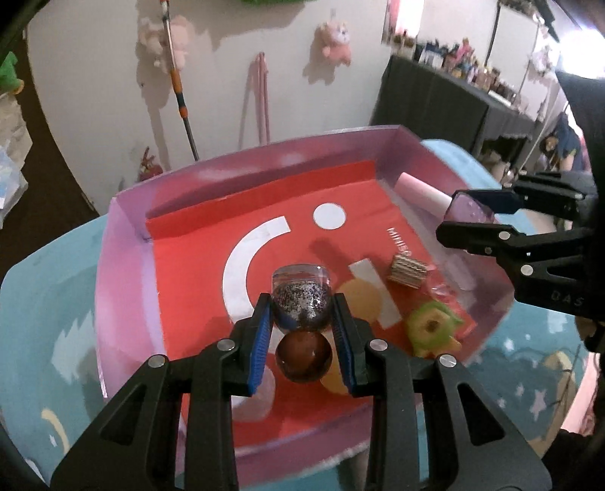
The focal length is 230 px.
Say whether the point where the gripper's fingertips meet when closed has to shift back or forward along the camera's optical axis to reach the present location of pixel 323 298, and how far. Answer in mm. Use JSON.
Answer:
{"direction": "back", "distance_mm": 25}

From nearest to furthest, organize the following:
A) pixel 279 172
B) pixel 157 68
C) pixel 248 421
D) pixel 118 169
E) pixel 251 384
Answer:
pixel 251 384 < pixel 248 421 < pixel 279 172 < pixel 157 68 < pixel 118 169

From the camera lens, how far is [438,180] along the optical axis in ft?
0.703

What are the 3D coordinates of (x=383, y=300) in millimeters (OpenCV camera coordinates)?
(71, 50, 186)

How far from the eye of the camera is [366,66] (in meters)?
1.009

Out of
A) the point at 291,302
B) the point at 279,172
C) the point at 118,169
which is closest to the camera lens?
the point at 291,302

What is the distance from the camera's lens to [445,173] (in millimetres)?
201

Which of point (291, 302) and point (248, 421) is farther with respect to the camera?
point (248, 421)

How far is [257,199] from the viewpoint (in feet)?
0.733

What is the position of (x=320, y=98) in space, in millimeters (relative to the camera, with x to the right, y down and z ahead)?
(110, -778, 1101)

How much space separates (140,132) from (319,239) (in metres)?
1.088

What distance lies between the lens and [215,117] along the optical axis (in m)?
0.950

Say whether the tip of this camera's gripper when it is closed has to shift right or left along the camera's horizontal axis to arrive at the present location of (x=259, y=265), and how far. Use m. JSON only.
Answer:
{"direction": "left", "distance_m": 0.036}

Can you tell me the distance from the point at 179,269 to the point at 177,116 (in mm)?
999

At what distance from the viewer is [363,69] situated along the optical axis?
1.023 m

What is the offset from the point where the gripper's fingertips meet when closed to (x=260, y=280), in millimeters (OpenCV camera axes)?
(-33, -2, 63)

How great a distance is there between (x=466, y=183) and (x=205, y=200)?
0.255 m

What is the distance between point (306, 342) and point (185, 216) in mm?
169

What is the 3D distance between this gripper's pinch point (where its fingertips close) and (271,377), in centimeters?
5.9

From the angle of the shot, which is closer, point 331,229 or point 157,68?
point 331,229

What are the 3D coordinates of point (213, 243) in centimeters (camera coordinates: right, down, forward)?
(-8.2, 0.2, 20.9)

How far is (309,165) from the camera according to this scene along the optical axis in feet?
0.755

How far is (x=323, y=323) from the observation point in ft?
0.337

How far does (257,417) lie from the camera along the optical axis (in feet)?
0.373

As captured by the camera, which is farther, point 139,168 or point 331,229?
point 139,168

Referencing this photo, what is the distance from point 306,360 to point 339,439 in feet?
0.249

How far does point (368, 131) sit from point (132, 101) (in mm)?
1041
